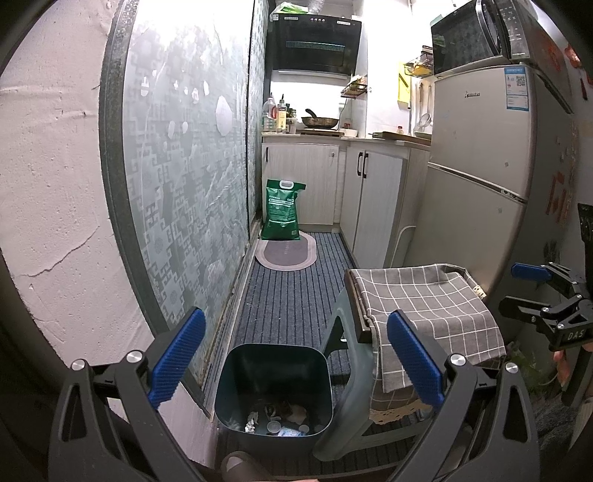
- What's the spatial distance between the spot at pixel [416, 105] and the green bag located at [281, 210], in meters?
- 1.29 meters
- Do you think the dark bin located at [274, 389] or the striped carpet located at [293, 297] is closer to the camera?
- The dark bin
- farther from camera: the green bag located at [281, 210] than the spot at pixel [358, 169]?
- Yes
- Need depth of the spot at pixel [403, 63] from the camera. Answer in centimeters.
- 110 centimeters
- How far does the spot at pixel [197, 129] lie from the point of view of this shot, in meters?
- 0.47 meters
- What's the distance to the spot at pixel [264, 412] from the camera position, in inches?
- 21 inches
